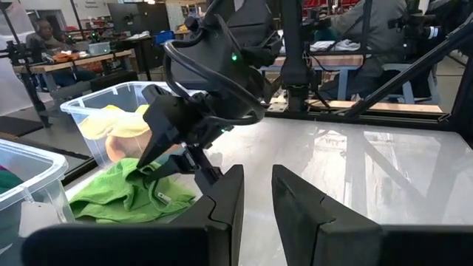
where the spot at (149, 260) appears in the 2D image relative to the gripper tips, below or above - Below.
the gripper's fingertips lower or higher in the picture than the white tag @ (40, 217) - Higher.
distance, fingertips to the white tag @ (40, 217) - 272 mm.
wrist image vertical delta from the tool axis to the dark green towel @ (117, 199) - Down by 181 mm.
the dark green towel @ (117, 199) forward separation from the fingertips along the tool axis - 239 mm.
